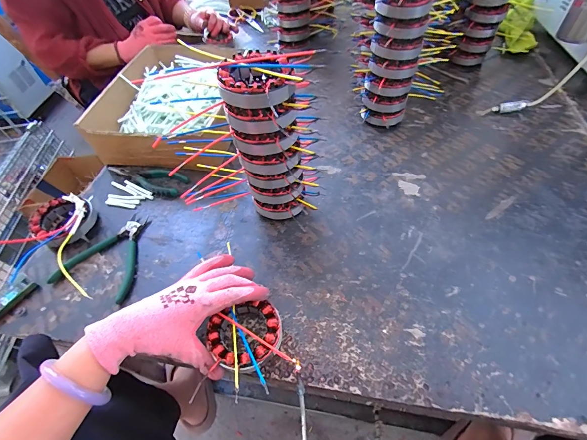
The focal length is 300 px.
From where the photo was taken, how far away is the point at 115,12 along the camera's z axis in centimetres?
86.8

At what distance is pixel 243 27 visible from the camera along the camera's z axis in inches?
37.38

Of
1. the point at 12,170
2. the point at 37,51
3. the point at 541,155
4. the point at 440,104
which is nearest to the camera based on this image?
the point at 541,155

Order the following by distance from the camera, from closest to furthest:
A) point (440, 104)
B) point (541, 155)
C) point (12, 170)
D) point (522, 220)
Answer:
point (522, 220) → point (541, 155) → point (440, 104) → point (12, 170)

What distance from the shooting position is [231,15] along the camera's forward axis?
3.385 feet

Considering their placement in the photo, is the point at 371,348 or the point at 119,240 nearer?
the point at 371,348

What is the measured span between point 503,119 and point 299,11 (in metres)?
0.56

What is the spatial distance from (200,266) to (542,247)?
479mm

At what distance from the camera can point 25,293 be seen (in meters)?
0.42

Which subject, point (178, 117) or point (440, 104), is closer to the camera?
point (178, 117)

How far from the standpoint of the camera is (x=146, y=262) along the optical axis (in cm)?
44.7

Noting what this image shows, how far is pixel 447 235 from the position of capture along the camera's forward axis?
0.45 metres

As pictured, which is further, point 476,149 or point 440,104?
point 440,104

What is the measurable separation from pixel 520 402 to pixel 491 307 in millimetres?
106

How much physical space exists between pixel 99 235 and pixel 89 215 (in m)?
0.04

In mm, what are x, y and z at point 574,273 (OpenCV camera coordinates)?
(378, 73, 396)

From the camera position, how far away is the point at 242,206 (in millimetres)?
507

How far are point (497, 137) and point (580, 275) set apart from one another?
11.80 inches

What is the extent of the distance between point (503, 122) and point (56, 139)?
141.3 cm

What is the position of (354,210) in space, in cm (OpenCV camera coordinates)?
(10.0, -1.6, 49.1)

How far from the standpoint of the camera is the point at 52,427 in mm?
258

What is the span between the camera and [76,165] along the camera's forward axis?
1.08 metres

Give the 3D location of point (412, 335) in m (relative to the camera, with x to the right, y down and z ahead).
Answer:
(0.145, 0.142, 0.361)
